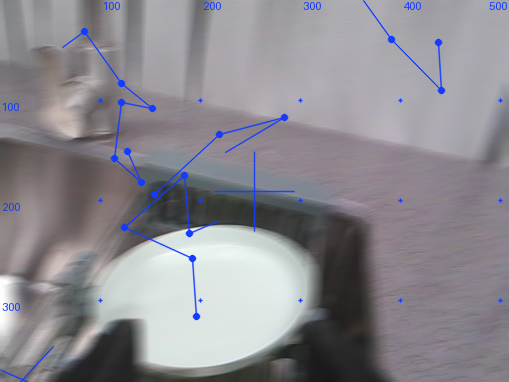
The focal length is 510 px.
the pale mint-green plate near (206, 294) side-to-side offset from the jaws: Left: 0.5 inches
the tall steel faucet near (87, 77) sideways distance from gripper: Left: 5.2 inches
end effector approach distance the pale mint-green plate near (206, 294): 11.4 inches
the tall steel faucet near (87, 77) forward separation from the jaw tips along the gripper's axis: 16.6 inches
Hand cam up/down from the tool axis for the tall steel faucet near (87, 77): Up
